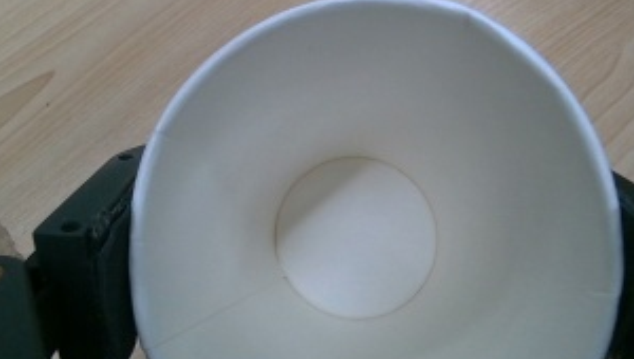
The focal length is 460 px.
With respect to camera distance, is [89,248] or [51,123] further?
[51,123]

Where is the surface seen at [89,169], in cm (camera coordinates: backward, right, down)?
(-16.9, -8.6, -0.4)

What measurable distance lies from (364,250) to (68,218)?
0.252 feet

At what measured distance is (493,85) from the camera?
80mm

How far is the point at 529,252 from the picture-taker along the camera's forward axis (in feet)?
0.279

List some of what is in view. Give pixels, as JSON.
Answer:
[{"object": "cup", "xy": [373, 227]}]

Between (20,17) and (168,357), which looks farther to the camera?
(20,17)

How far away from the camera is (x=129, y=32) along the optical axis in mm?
183

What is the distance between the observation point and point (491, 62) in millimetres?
77

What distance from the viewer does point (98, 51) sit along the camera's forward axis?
180mm

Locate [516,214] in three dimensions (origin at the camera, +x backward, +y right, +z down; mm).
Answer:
(-88, 37, 6)

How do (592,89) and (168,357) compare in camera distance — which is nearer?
(168,357)

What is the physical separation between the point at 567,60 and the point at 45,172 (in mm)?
213

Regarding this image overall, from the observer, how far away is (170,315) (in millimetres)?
77

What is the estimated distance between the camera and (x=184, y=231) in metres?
0.082

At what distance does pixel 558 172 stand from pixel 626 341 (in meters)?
0.028

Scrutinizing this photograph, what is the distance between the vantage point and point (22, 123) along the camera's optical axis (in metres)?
0.171

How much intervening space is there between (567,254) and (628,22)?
0.172 metres
